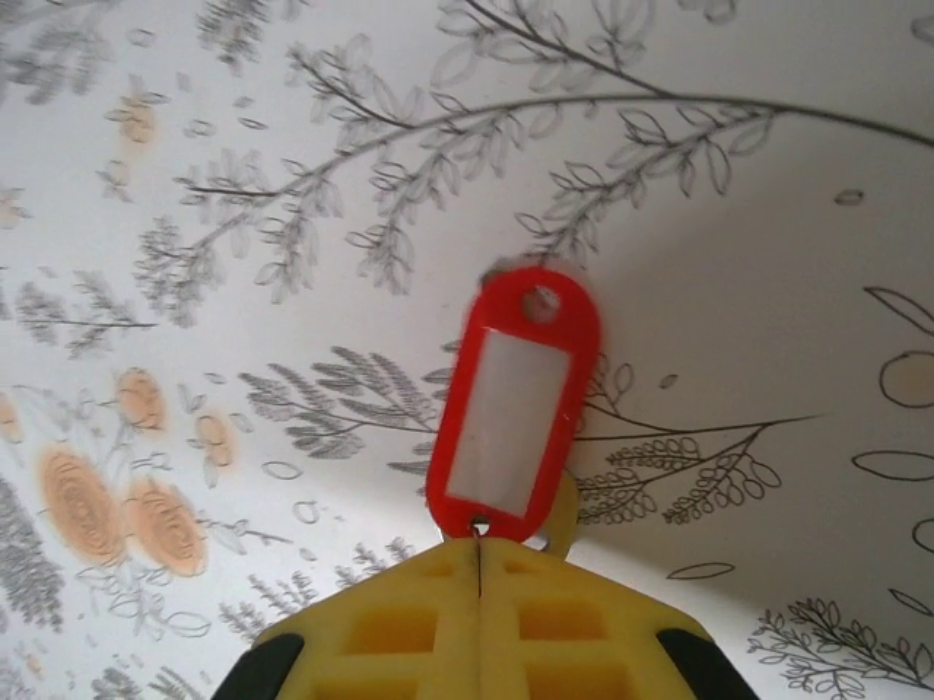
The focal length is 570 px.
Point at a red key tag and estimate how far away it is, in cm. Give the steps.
Location: (530, 343)
Endpoints: (478, 523), (552, 270)
Size in the image = √((552 - 478)² + (523 - 270)²) = 264 px
Physical size ≈ 4.6 cm
Distance = focal length × physical size / size in the image = 570 × 4.6 / 264 = 9.9 cm
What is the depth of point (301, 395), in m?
0.123
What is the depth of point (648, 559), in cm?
9.7
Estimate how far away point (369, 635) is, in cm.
7.1
